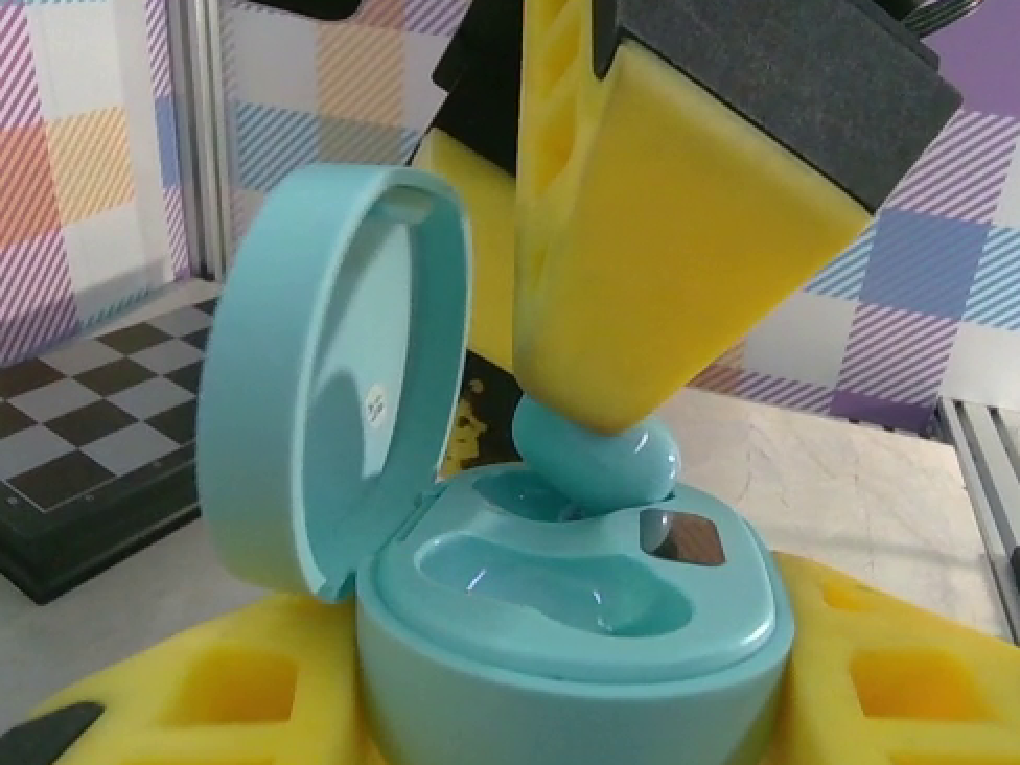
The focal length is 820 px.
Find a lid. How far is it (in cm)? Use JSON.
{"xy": [337, 339], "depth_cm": 7.8}
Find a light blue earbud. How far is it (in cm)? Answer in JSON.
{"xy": [603, 471], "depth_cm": 9.3}
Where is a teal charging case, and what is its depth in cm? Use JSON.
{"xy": [561, 657], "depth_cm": 6.7}
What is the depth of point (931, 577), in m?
0.512
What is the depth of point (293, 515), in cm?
6.7
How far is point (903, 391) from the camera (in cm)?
74.7
